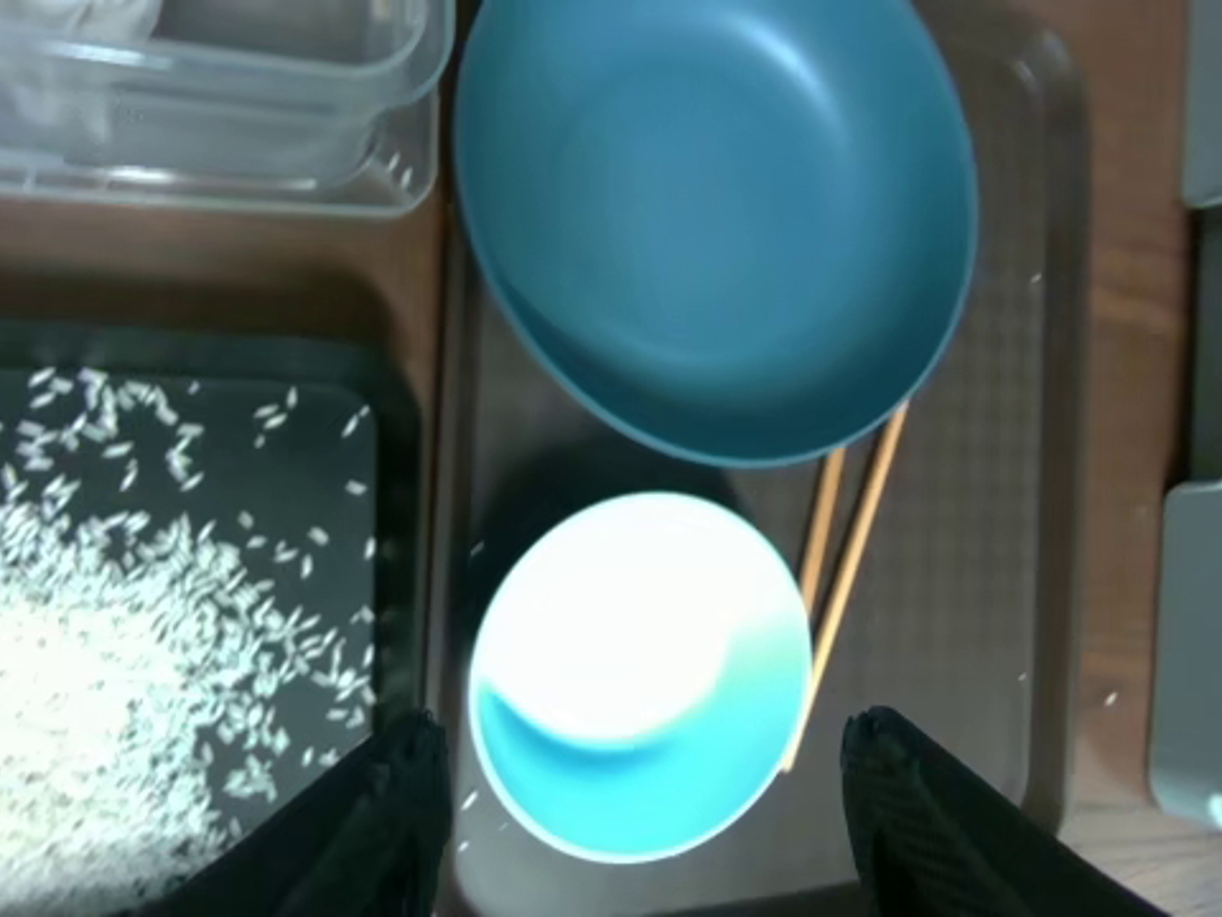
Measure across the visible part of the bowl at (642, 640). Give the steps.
Real span ≈ 12.2 cm
Edge pixels: (578, 857), (697, 499)
Apparent span = √((697 - 578)² + (857 - 499)²) = 377 px
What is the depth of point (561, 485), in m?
0.311
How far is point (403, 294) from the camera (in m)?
0.291
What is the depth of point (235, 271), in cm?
27.1
